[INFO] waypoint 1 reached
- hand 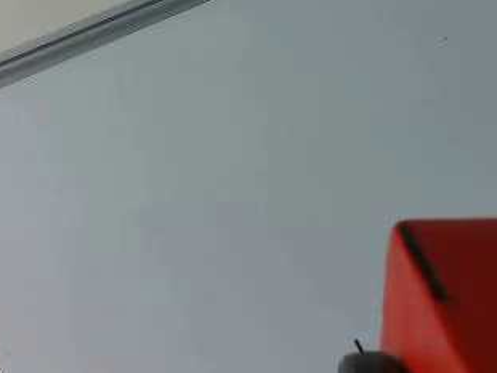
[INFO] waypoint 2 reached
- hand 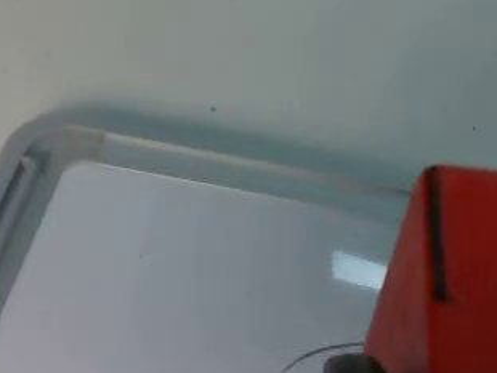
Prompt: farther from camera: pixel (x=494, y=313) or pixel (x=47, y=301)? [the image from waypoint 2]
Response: pixel (x=47, y=301)

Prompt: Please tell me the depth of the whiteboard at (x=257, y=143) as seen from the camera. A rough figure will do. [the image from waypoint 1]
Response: about 18 inches

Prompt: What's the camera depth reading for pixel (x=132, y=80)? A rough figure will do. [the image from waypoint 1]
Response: about 19 inches

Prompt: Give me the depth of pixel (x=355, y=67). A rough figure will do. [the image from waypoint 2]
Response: about 12 inches

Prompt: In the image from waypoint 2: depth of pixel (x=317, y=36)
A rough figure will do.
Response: about 13 inches

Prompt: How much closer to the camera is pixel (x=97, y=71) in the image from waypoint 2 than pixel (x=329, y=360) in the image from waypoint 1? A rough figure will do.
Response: 5 inches

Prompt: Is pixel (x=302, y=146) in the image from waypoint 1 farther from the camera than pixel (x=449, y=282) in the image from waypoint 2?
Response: yes

